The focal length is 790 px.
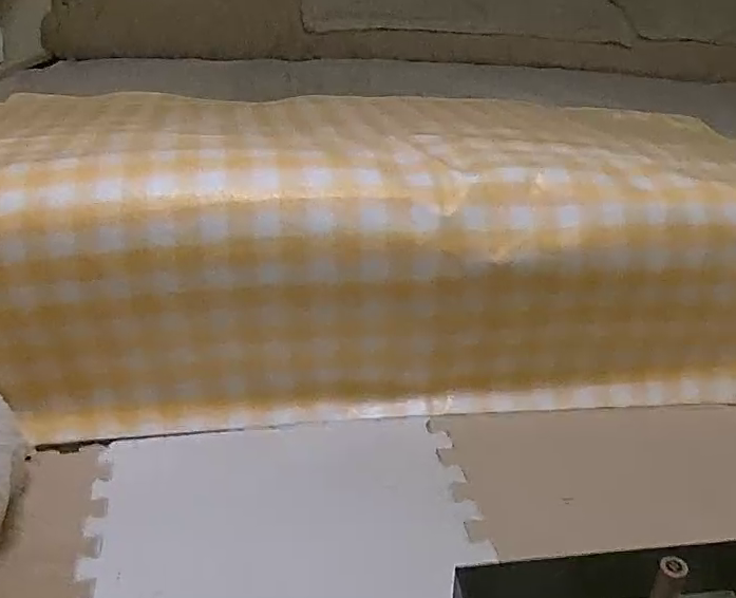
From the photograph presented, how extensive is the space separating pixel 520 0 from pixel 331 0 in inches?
16.82

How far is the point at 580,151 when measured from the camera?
702 millimetres

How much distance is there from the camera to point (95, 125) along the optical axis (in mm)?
748

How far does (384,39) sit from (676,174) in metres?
1.056

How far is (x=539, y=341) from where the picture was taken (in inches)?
26.37

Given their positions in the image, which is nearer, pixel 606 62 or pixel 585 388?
pixel 585 388

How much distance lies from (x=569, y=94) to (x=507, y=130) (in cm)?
78.7

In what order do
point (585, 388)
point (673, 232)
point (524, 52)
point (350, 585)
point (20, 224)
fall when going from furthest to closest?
point (524, 52) → point (585, 388) → point (673, 232) → point (20, 224) → point (350, 585)

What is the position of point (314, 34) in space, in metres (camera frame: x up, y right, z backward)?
(0.552, -0.117, -1.566)

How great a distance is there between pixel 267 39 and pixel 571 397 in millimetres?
1128

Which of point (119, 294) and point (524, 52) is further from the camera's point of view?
point (524, 52)

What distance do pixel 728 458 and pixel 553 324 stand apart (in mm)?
198

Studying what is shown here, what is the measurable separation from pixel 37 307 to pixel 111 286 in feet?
0.213

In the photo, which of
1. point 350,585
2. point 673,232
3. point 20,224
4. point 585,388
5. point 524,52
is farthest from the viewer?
point 524,52

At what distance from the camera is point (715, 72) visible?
1715mm

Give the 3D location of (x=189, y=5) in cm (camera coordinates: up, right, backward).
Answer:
(63.3, -37.6, -156.0)

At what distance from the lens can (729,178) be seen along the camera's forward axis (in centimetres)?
67.3

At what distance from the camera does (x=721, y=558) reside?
43.6cm

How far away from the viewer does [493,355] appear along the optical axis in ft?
2.215

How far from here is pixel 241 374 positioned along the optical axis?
0.656m

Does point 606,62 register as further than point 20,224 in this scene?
Yes

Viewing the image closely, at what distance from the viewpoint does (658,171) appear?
0.663m

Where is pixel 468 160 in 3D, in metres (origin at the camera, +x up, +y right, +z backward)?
(0.117, 0.080, -0.644)
